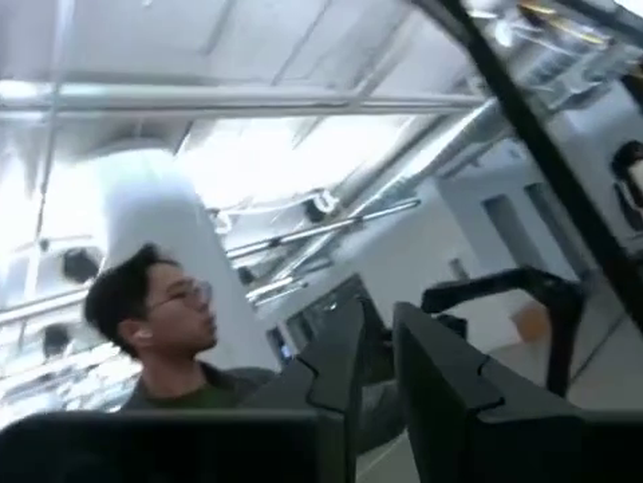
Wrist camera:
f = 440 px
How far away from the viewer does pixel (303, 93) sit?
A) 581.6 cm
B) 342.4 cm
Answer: B
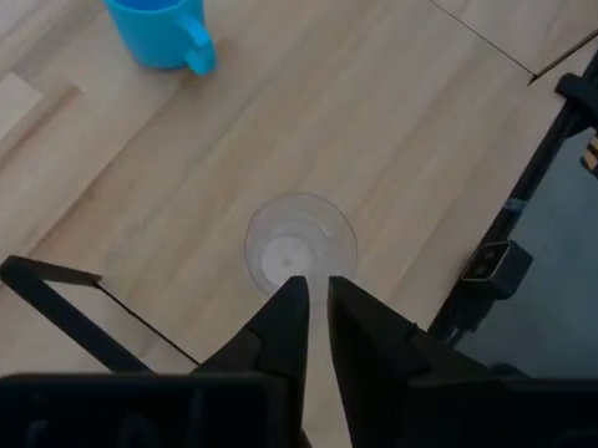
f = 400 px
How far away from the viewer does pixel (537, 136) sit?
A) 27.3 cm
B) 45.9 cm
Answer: B
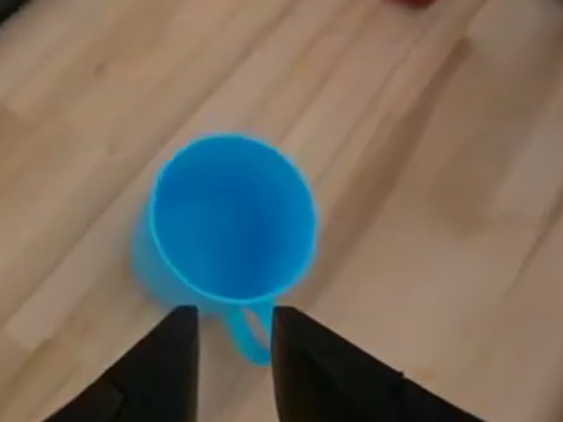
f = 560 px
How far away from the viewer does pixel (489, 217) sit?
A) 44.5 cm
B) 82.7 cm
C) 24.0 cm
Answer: A
